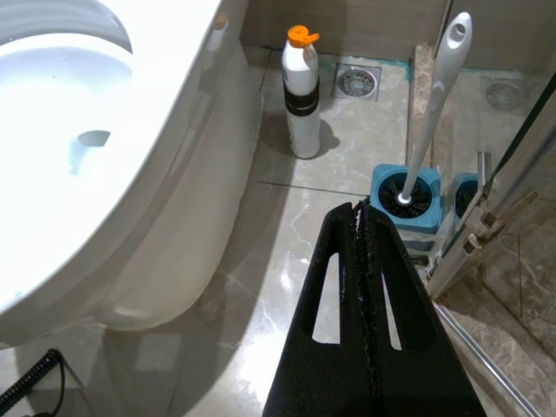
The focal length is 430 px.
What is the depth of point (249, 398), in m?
0.661
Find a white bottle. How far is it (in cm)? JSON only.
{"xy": [301, 83], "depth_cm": 65.4}
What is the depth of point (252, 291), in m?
0.729
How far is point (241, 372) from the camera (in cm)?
67.7
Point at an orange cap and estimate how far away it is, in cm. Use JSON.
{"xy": [301, 38], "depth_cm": 59.8}
